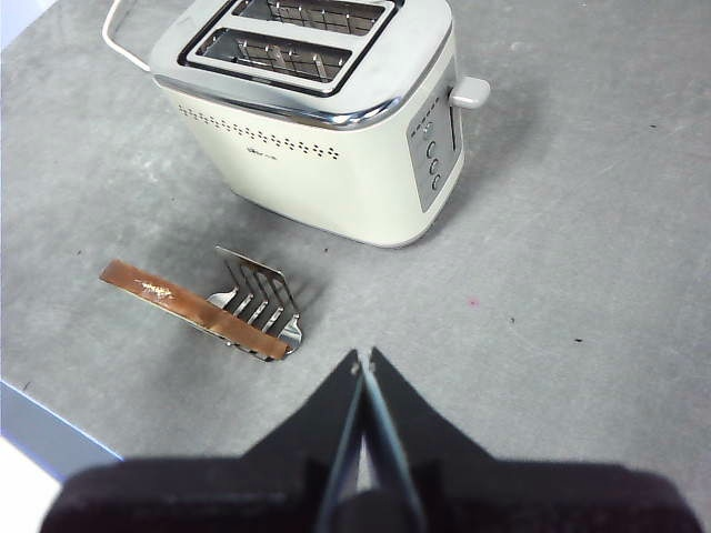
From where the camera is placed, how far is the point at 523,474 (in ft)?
0.186

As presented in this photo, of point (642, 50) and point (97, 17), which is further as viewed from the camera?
point (97, 17)

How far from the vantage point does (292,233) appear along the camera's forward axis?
531 millimetres

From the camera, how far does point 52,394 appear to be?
49.3 cm

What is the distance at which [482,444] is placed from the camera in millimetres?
386

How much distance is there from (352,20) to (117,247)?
0.364 m

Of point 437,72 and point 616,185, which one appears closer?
point 437,72

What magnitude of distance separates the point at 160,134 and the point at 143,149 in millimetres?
29

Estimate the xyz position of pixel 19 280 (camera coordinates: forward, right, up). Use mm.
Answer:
(579, -397, -18)

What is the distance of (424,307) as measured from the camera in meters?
0.454

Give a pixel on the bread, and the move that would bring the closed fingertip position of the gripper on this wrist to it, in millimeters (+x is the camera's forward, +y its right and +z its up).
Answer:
(183, 307), offset (230, -128, 0)

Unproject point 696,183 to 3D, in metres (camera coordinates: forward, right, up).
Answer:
(0.456, 0.300, 0.074)

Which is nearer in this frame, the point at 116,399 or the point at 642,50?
the point at 116,399

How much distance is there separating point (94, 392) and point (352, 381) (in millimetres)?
466

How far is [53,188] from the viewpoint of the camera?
0.648m

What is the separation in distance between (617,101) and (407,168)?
279mm

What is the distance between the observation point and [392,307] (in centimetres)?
46.2

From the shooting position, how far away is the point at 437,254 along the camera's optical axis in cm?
47.8
